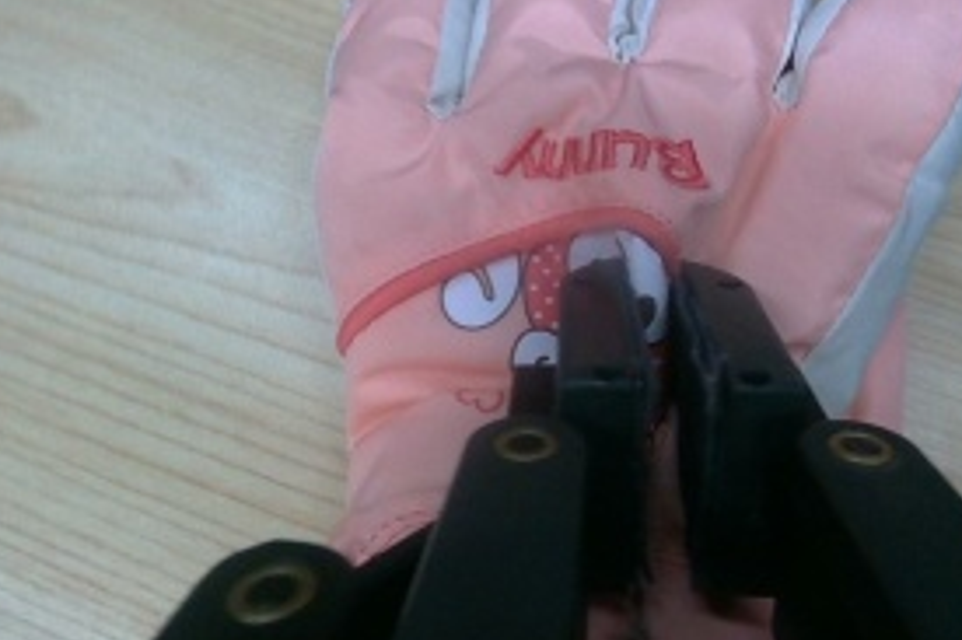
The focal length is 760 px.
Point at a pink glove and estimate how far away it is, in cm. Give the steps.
Location: (603, 99)
Edge pixels: (323, 216), (932, 216)
Apparent span = 932 − 323 = 609 px
True span ≈ 9.1 cm
Distance from the camera = focal length × true span / apparent span = 760 × 9.1 / 609 = 11.4 cm
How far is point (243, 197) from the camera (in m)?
0.141
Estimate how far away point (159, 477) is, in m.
0.121
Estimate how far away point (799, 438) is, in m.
0.073
